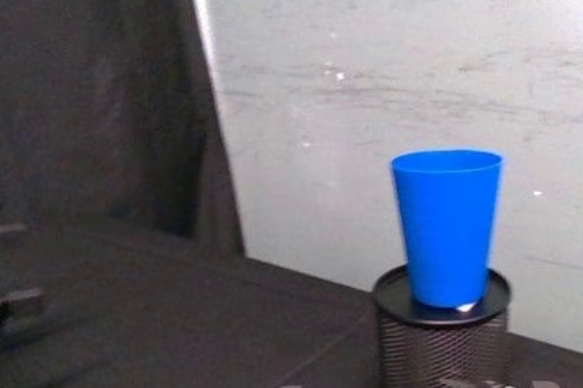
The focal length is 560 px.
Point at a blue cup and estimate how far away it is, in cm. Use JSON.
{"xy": [448, 188], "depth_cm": 28.9}
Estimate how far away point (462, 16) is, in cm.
70.1
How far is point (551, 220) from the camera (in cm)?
70.9
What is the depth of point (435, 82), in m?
0.753
